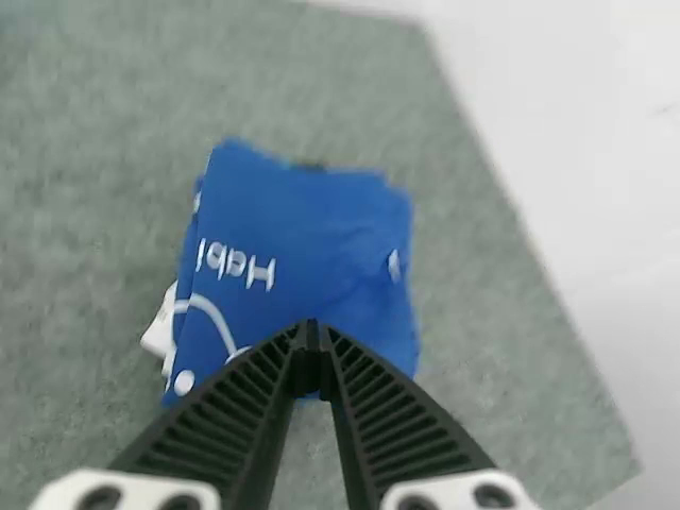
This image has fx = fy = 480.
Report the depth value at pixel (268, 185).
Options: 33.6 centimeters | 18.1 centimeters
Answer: 33.6 centimeters
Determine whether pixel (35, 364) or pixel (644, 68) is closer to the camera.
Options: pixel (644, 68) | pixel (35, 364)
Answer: pixel (35, 364)
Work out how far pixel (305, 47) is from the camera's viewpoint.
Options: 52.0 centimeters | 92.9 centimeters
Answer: 52.0 centimeters
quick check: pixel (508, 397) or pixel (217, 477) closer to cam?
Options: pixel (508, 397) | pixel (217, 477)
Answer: pixel (217, 477)
